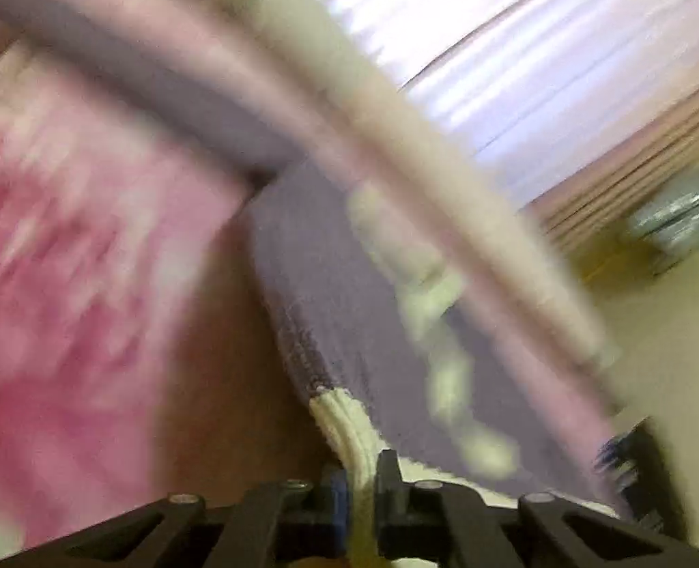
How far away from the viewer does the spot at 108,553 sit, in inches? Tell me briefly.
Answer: The camera is separated from the spot at 108,553 by 2.7in.
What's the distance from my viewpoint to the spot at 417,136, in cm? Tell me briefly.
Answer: The camera is separated from the spot at 417,136 by 83.1cm.
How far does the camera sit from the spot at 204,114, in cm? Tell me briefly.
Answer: From the lens, the spot at 204,114 is about 37.4cm away.
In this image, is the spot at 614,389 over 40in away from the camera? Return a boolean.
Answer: True
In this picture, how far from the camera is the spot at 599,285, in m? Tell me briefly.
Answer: From the lens, the spot at 599,285 is about 2.443m away.
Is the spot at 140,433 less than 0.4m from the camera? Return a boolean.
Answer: True
